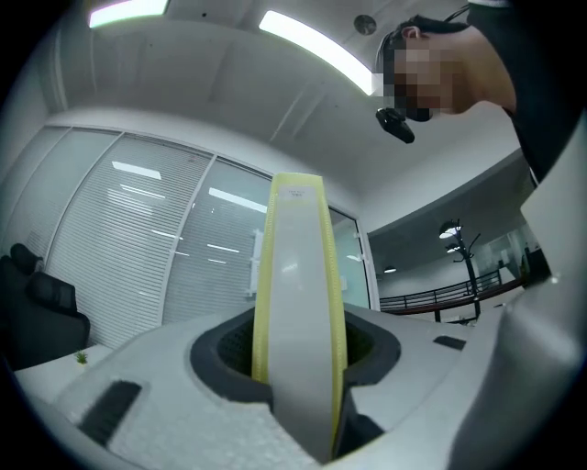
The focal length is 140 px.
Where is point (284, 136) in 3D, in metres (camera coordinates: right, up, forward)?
(-0.137, 1.524, 1.890)

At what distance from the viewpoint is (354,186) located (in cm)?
247.2

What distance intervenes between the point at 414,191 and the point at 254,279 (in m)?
2.220

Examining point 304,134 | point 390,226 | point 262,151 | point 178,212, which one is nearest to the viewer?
point 178,212

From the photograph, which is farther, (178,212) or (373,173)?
(373,173)

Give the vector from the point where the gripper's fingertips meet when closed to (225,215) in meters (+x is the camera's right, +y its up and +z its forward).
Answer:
(-0.534, 0.199, 0.886)

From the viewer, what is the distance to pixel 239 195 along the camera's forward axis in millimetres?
1128

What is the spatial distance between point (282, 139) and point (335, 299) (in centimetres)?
227.6

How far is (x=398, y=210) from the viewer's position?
66.46 inches

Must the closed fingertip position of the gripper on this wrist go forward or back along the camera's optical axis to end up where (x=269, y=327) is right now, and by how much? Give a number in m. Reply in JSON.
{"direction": "back", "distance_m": 0.045}

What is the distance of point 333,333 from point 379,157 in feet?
9.703

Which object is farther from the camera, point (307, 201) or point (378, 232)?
point (378, 232)

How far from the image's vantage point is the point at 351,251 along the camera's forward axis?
1.788 metres

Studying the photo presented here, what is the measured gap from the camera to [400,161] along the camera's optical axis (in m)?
1.745

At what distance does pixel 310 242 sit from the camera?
0.084 meters

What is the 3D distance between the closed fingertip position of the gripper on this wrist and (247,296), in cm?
89.9

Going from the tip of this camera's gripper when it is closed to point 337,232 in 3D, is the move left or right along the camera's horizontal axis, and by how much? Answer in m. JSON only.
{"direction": "right", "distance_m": 0.561}

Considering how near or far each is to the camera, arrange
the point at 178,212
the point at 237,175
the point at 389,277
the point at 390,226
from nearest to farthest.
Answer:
the point at 178,212
the point at 237,175
the point at 390,226
the point at 389,277

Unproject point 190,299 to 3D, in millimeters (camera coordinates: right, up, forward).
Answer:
(-620, -395, 673)

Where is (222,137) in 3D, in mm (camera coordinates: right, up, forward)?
(-793, 1082, 1257)

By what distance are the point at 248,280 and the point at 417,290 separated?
6.597 m

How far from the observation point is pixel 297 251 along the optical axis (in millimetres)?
82

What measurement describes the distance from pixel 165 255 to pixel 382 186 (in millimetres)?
2788

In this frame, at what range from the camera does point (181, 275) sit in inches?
27.29

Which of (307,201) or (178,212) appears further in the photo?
(178,212)

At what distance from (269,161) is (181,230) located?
3.903 ft

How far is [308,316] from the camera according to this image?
66 millimetres
